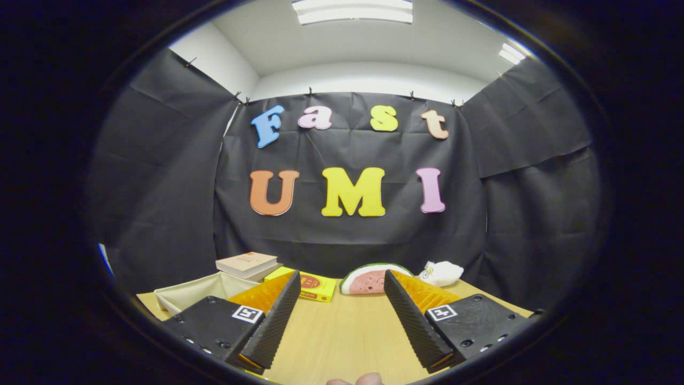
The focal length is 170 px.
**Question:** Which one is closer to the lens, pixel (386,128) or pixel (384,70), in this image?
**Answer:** pixel (386,128)

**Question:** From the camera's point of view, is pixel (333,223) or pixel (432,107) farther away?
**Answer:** pixel (432,107)

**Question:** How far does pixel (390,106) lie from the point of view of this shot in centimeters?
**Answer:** 110.6cm

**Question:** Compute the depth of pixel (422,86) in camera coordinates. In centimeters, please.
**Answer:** 120.3cm

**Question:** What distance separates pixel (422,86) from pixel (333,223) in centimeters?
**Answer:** 161.5cm

